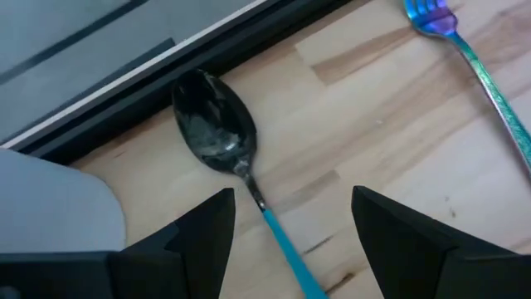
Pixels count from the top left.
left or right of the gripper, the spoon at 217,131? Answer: left
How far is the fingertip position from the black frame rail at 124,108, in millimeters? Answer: 134
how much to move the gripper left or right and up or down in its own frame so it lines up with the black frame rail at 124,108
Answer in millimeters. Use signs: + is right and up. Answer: -106, 22
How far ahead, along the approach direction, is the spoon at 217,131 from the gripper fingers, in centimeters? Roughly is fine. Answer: 5
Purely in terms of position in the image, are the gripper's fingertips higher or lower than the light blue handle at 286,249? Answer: Higher.
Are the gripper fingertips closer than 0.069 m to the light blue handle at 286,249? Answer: Yes.
